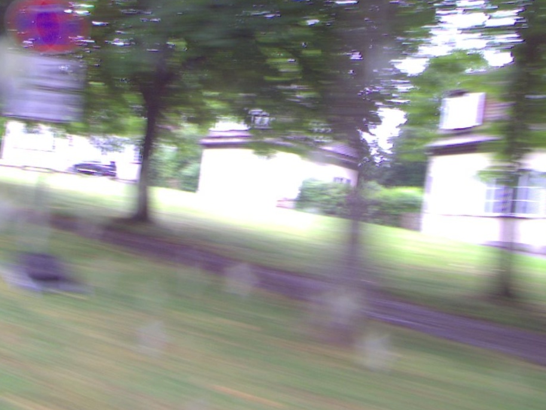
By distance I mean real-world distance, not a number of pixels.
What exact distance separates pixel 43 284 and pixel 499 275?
6707 millimetres

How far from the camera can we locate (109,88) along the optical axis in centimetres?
1828

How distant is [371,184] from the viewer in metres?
5.16

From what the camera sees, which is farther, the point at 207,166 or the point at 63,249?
the point at 207,166

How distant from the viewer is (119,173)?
50104 mm

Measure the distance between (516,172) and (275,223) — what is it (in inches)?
446

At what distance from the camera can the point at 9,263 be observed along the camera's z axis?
716cm

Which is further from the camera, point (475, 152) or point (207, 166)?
point (207, 166)

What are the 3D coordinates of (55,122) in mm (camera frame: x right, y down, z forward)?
(-2423, -885, 6543)

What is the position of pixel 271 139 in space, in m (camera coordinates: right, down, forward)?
(-0.06, -1.80, 16.87)

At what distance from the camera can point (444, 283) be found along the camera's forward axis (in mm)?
11033

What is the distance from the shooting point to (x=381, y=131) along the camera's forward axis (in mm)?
5207

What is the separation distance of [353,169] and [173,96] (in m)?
12.1

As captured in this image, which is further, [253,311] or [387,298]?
[387,298]

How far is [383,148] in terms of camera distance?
5282mm

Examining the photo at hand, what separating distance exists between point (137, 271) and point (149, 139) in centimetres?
744

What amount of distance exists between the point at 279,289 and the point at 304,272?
2.28m

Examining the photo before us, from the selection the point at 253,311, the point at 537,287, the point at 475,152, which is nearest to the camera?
the point at 253,311

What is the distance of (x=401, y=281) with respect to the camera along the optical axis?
34.6 ft

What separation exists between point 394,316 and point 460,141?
66.0 ft

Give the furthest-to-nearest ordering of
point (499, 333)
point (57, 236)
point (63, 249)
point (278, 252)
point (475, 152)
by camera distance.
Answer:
point (475, 152) → point (278, 252) → point (57, 236) → point (63, 249) → point (499, 333)

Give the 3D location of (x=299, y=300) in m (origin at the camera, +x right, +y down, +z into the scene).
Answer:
(0.32, 1.15, 7.37)

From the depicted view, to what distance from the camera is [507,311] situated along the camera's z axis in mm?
8525
